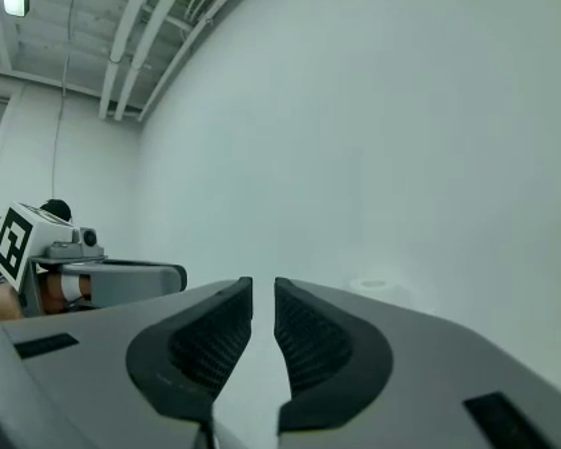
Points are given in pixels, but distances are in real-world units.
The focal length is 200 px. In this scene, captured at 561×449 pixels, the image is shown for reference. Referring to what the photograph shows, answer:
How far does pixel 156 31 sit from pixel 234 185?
1.179 metres

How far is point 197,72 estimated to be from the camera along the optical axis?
0.903m

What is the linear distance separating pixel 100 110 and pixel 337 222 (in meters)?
2.402

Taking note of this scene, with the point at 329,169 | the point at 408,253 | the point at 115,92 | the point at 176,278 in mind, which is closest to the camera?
the point at 176,278

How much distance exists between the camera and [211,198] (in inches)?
29.01

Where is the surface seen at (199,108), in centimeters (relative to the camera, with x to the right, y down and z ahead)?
(-40.2, -56.6, 83.8)

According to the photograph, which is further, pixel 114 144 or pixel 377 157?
pixel 114 144

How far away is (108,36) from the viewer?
2.746 ft

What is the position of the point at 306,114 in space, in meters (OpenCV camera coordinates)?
(0.071, -0.273, 0.455)

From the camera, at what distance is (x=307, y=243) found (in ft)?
1.527

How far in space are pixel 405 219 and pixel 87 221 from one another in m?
2.279

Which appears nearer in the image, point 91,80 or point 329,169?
point 329,169

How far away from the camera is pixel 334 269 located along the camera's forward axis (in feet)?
1.384

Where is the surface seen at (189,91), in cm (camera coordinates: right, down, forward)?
(-55.2, -78.8, 96.1)

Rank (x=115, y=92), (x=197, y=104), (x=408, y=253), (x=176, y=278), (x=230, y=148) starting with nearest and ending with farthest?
(x=176, y=278)
(x=408, y=253)
(x=230, y=148)
(x=197, y=104)
(x=115, y=92)

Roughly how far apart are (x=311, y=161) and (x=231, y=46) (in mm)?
760

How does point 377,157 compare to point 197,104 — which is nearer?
point 377,157

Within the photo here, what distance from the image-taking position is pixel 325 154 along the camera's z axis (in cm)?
42.8

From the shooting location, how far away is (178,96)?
1.083 metres

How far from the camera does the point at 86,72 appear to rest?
109.1 cm

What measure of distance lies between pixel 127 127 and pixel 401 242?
261.9 cm

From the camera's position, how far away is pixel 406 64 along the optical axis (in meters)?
0.290

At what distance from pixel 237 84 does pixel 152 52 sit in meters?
1.460
